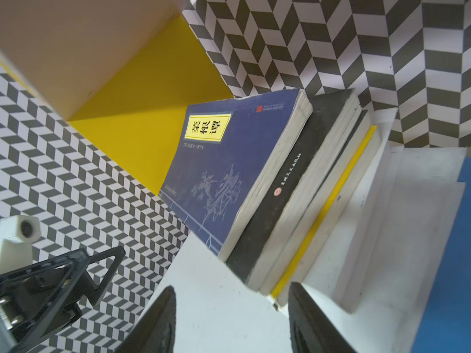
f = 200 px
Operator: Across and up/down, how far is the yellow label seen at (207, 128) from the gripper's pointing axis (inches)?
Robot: 0.1 in left, 1.2 in up
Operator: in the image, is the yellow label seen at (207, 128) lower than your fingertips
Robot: no
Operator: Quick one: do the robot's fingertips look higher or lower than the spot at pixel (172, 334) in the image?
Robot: higher
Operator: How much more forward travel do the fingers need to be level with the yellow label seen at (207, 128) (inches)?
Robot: 7.5 in
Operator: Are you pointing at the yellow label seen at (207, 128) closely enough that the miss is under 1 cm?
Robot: no
